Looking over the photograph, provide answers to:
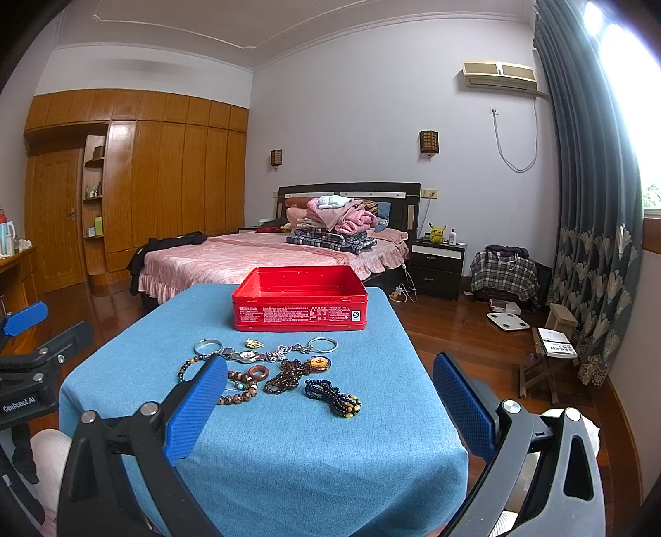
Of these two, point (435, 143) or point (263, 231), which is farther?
point (263, 231)

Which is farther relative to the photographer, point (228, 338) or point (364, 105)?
point (364, 105)

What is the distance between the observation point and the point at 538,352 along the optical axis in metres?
0.77

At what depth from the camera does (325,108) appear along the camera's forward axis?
273.1 centimetres

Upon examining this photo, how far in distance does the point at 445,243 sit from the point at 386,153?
3.992 ft

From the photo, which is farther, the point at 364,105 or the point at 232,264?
the point at 364,105

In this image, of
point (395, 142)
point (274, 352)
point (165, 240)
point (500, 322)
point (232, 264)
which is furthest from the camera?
point (395, 142)

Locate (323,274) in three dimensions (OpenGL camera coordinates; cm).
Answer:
(-1.9, 1.8, -65.9)

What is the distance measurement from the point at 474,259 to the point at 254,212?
3.22 meters

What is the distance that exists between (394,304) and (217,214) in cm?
299.2

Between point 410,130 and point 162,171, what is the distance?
10.191ft

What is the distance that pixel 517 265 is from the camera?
5.810ft

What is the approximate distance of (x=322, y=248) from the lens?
65.91 inches

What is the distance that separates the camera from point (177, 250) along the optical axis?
1589 mm

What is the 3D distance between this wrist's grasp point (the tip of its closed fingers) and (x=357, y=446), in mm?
154

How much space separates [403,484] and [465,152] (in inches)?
105.81

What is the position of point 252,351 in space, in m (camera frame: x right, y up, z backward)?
(-0.121, -0.108, -0.370)

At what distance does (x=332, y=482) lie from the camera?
0.18m

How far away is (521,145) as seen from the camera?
1.66 meters

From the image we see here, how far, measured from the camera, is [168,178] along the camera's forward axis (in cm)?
270.8

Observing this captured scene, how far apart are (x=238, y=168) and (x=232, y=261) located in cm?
315.2

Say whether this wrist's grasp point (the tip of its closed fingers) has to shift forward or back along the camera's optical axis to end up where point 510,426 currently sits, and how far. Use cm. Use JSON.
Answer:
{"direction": "back", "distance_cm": 7.5}

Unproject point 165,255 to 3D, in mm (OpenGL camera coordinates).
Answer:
(-1078, 170, -1407)

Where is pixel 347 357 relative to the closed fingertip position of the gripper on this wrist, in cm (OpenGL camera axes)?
(2.5, -7.8, -24.5)

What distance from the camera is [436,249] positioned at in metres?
2.06

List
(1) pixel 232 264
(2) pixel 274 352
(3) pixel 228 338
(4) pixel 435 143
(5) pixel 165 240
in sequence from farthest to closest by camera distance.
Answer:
(4) pixel 435 143 → (5) pixel 165 240 → (1) pixel 232 264 → (3) pixel 228 338 → (2) pixel 274 352

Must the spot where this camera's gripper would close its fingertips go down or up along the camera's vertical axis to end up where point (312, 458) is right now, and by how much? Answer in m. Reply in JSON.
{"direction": "down", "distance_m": 0.132}
